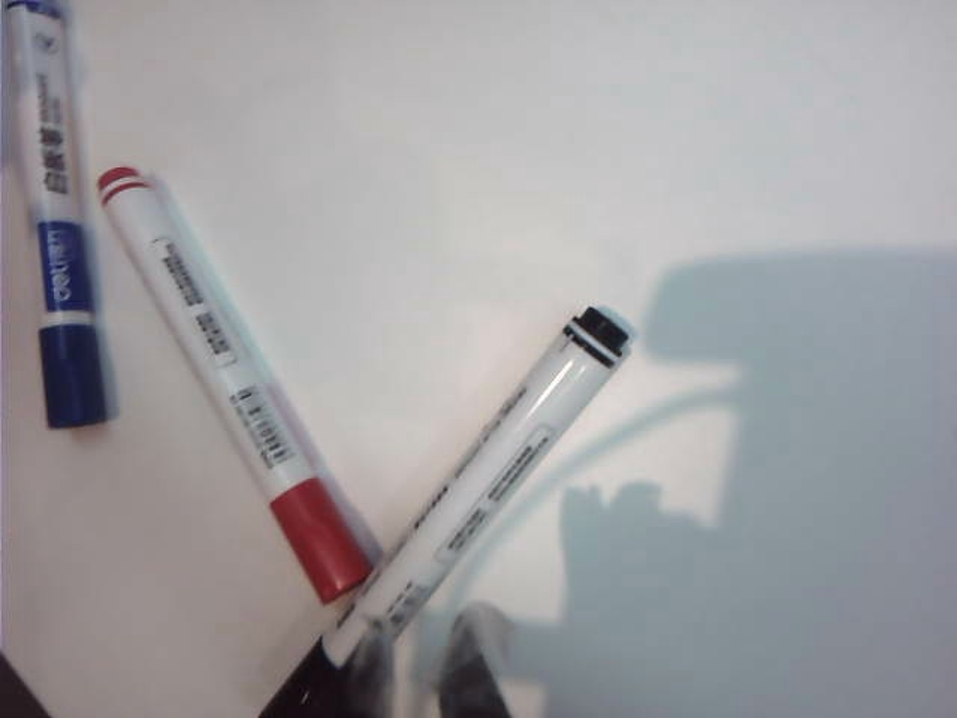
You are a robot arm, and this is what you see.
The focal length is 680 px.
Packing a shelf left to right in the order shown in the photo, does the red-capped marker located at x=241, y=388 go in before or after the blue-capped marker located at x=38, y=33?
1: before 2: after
2
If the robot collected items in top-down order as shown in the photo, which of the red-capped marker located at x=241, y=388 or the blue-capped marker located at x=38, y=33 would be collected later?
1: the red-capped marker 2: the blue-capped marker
1
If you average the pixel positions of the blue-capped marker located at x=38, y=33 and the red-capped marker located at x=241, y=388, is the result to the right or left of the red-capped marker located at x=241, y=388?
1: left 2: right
1
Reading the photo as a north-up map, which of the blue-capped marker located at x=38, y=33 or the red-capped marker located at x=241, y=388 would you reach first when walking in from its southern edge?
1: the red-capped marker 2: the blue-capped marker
1
